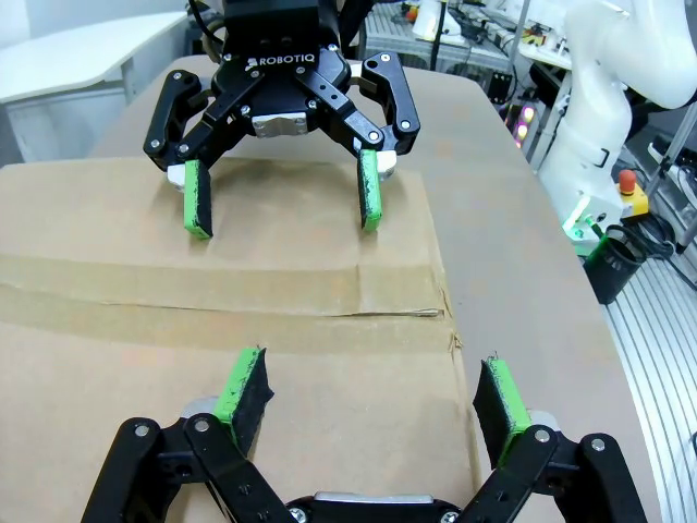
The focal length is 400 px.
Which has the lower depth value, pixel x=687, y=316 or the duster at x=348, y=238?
Not in view.
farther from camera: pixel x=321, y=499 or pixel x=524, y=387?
pixel x=524, y=387
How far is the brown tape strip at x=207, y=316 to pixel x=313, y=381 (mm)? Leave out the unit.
58
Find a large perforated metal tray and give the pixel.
Not in frame.
